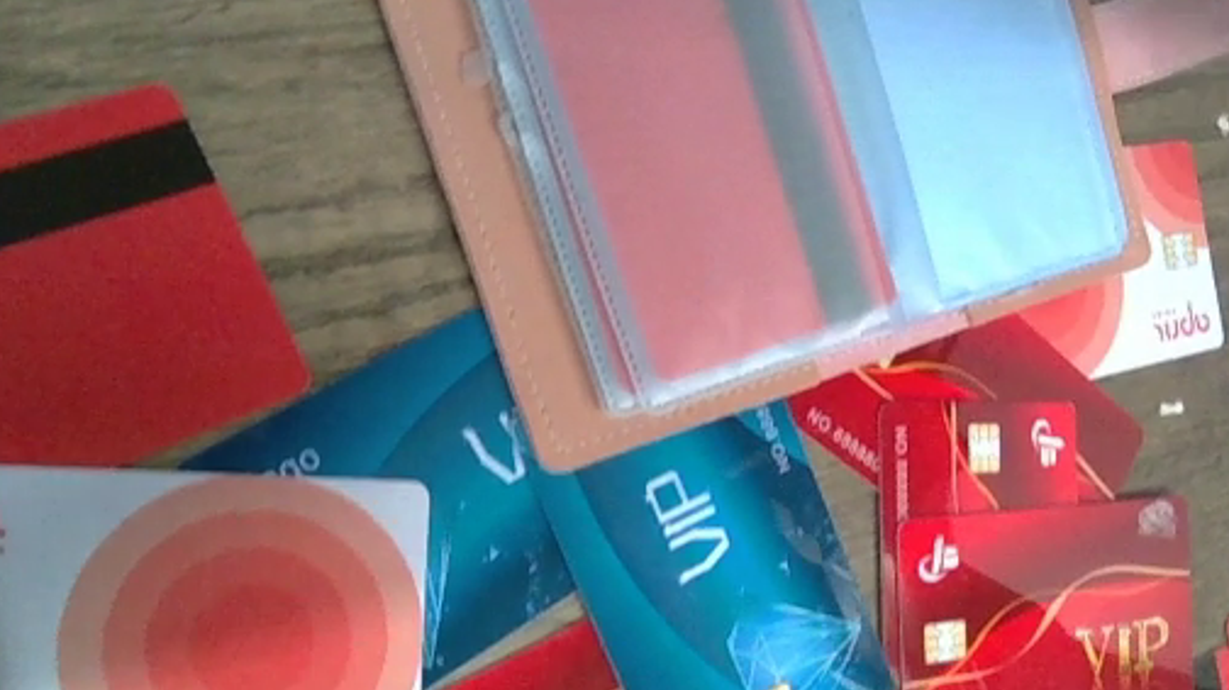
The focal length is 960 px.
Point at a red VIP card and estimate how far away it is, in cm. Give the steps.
Location: (79, 220)
Opposite edges: (38, 114), (128, 461)
Size in pixels = √((128 - 38)² + (461 - 114)²) = 358 px
Physical size ≈ 5.5 cm
Depth = focal length · physical size / size in pixels = 960 · 5.5 / 358 = 14.7 cm
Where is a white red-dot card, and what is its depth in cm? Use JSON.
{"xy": [198, 642], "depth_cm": 15.2}
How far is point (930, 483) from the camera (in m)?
0.208
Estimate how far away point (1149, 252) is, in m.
0.231
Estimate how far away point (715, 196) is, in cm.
17.6
